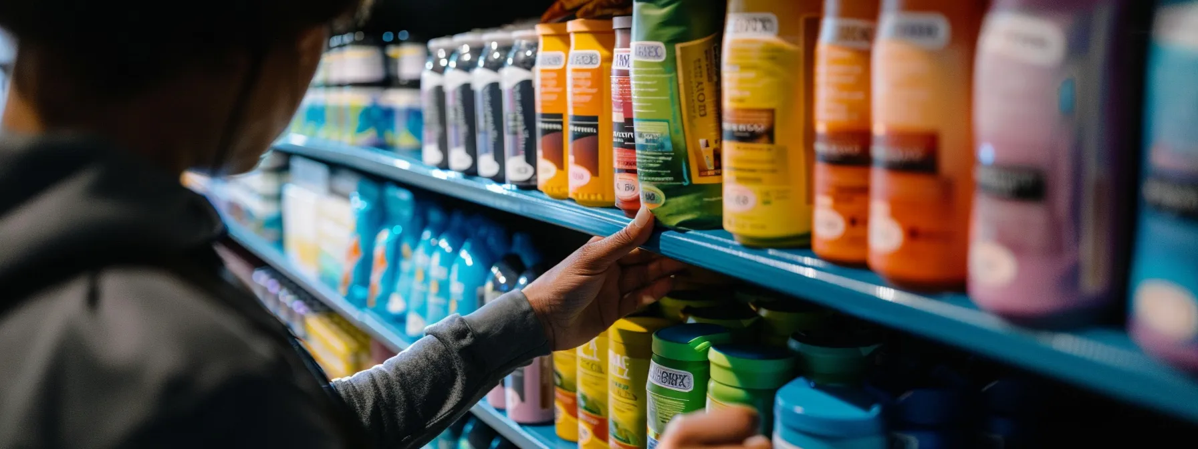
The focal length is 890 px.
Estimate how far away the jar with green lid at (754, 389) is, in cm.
108.5
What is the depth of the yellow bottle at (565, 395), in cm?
161.0
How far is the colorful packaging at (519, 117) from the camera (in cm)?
151.3
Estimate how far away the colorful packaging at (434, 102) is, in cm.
188.4
